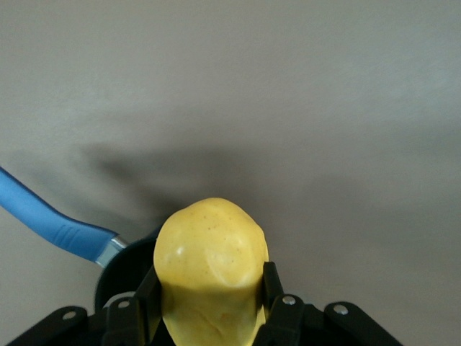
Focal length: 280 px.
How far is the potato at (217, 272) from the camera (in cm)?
13.2
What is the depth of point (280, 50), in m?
0.27
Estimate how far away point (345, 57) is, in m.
0.26
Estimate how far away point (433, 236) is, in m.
0.28
